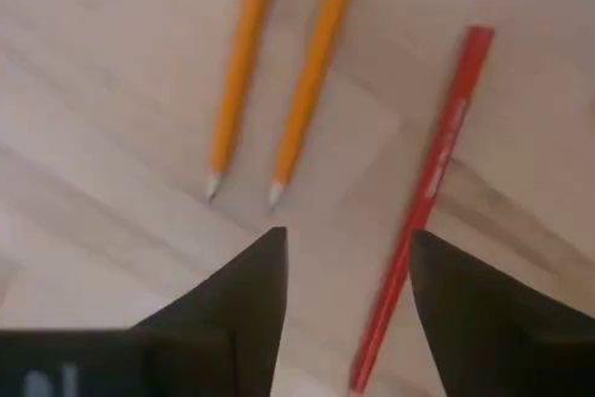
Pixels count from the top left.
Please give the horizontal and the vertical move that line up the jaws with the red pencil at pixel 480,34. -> Right 0.038 metres / up 0.054 metres.
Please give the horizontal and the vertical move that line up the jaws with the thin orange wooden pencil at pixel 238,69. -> Left 0.035 metres / up 0.044 metres.
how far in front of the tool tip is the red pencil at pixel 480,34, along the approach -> 0.031 metres.
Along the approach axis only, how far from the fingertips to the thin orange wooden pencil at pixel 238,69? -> 0.032 metres.
